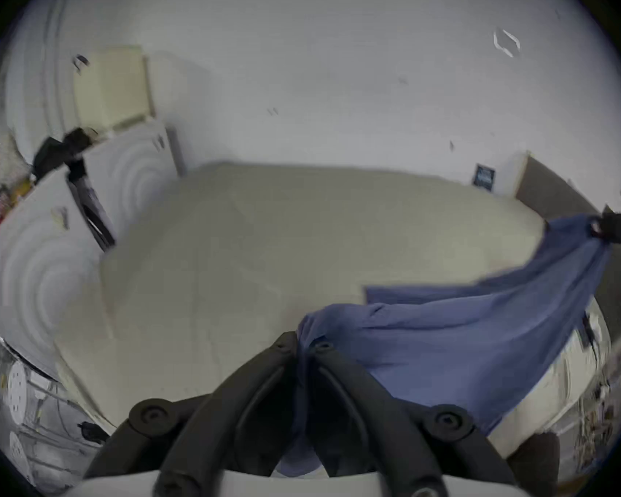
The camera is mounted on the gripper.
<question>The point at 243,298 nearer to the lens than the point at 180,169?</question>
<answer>yes</answer>
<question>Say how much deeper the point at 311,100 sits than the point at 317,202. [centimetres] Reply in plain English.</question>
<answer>My estimate is 16.8 centimeters.</answer>
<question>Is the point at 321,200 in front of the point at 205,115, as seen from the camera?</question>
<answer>yes</answer>
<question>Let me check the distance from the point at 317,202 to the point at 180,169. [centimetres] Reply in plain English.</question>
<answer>Approximately 104.6 centimeters.</answer>
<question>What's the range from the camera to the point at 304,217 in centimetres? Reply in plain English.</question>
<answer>Depth: 60.4 centimeters.</answer>
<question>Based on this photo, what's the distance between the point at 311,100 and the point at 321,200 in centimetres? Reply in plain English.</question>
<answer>roughly 58.1 centimeters</answer>
